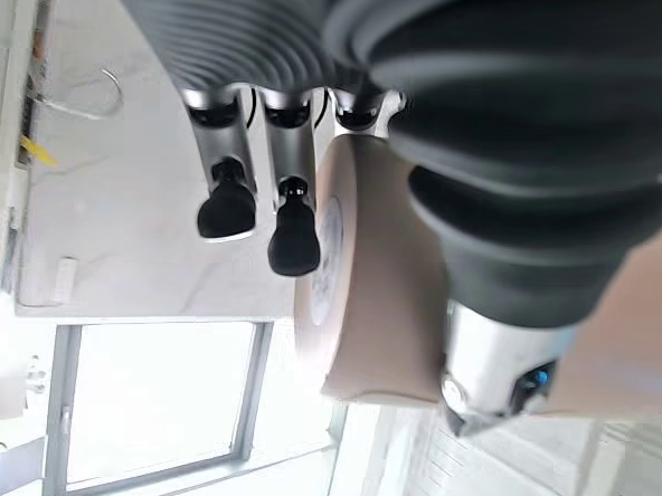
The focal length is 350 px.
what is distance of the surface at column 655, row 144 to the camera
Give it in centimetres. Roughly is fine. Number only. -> 5
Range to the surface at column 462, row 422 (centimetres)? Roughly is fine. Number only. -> 10
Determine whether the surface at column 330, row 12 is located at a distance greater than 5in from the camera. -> No.
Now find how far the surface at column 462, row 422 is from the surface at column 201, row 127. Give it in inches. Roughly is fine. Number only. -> 5
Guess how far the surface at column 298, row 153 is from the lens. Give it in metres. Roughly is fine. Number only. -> 0.13
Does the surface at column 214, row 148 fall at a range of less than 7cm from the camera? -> No.
